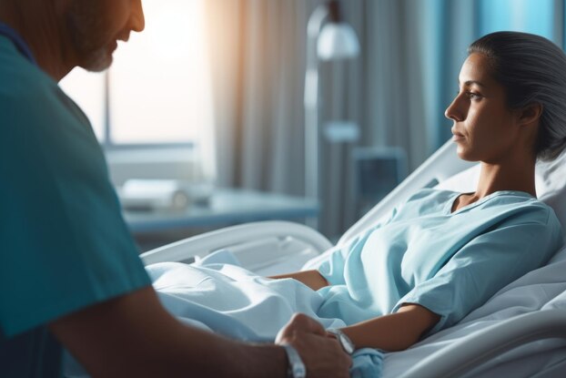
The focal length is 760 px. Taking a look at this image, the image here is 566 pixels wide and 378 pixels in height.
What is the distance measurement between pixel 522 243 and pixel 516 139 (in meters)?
0.28

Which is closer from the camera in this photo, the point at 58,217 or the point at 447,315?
the point at 58,217

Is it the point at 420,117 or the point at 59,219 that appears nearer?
the point at 59,219

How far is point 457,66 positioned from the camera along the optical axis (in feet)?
16.7

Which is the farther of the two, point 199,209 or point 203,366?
point 199,209

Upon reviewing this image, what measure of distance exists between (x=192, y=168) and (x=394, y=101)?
5.01 feet

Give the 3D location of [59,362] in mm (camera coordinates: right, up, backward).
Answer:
(-322, -249, -1103)

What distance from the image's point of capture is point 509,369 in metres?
1.28

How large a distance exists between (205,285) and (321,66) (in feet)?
13.5

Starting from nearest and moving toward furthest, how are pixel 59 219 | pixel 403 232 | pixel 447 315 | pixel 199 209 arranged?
1. pixel 59 219
2. pixel 447 315
3. pixel 403 232
4. pixel 199 209

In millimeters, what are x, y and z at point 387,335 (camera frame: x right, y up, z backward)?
(185, -260, -1355)

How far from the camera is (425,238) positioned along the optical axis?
5.15 feet

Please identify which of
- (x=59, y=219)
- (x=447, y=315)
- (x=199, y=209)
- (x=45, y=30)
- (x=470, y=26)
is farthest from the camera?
(x=470, y=26)

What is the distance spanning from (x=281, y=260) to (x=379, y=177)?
2.66 m

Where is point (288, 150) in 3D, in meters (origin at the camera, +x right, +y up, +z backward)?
(0.04, 0.26, -5.27)

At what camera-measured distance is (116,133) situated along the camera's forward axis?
196 inches

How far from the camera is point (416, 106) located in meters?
5.42

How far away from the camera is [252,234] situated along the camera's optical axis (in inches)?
83.1

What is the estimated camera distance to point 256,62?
16.8 ft

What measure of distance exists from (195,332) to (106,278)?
5.6 inches

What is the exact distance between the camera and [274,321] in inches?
51.8

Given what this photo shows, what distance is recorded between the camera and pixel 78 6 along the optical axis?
1071mm

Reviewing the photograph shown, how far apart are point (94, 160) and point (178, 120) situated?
425cm
